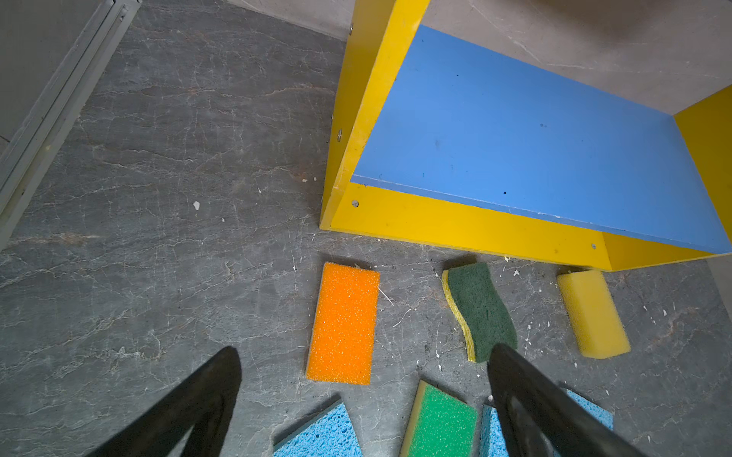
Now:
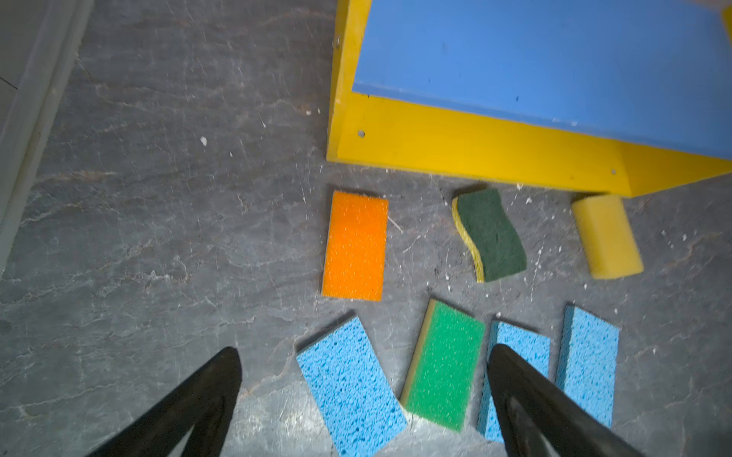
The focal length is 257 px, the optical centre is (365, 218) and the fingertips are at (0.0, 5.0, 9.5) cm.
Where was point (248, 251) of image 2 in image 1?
[230, 324]
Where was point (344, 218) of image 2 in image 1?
[334, 291]
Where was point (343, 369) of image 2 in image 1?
out of view
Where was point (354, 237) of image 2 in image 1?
[344, 312]
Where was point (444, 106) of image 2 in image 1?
[438, 200]
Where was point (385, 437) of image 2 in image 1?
out of view
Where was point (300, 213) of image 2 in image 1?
[289, 283]
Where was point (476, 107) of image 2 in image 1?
[467, 202]
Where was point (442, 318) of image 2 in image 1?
[433, 405]
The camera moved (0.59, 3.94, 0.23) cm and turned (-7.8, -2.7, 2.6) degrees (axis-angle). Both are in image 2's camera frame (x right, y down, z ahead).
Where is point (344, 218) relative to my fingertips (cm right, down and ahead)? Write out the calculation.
Match in image 1: (334, 291)
Lens distortion: small, but non-square pixels can throw off triangulation
Depth ≈ 30.1 cm
Right of the camera = (x − centre x) × depth / focal length = (344 − 365) × 30.1 / 257 = -2.5 cm
Down from the camera = (y − centre y) × depth / focal length = (218 − 218) × 30.1 / 257 = 0.0 cm
Offset = (right, down, depth) − fingertips = (-2.5, 0.0, 30.1) − (0.0, 5.0, 9.5) = (-2.5, -5.0, 20.6) cm
Would closing now pinch that exact spot? no
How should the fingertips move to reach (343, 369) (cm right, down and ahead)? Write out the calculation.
Match in image 1: out of view, so can't triangulate
Depth ≈ 27.5 cm
Right of the camera ≈ -2.3 cm
Down from the camera ≈ 15.2 cm
Offset = (right, down, depth) − fingertips = (-2.3, 15.2, 27.5) − (0.0, 5.0, 9.5) = (-2.3, 10.2, 18.0) cm
Would closing now pinch that exact spot? no
